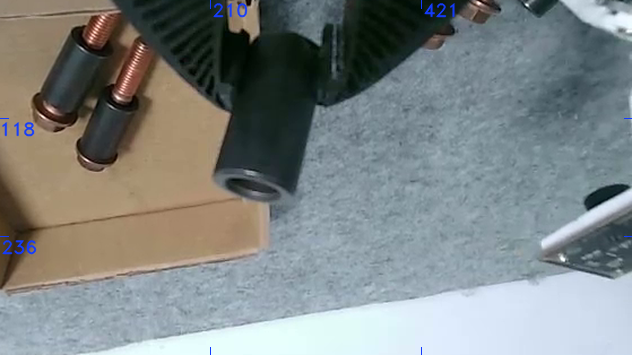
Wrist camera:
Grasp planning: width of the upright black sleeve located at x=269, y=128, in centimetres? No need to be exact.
2 cm

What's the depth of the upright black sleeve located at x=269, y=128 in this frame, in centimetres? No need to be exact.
11 cm

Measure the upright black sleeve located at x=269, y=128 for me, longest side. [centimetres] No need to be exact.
4 cm

